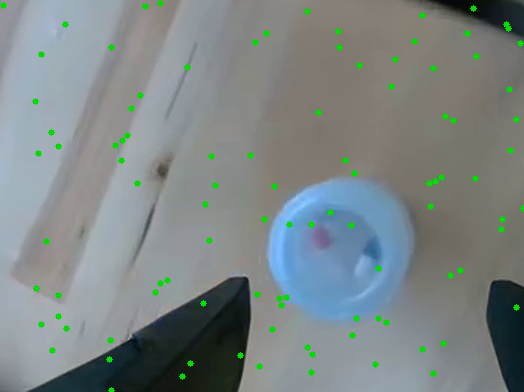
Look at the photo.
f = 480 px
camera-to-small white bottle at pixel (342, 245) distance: 161 millimetres
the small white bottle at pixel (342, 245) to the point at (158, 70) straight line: 94 millimetres
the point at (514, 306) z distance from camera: 88 millimetres
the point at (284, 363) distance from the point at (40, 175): 120 millimetres
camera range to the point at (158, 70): 186 millimetres
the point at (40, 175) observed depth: 203 millimetres
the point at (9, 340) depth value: 210 millimetres
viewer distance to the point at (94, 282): 198 millimetres
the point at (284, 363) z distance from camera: 175 millimetres
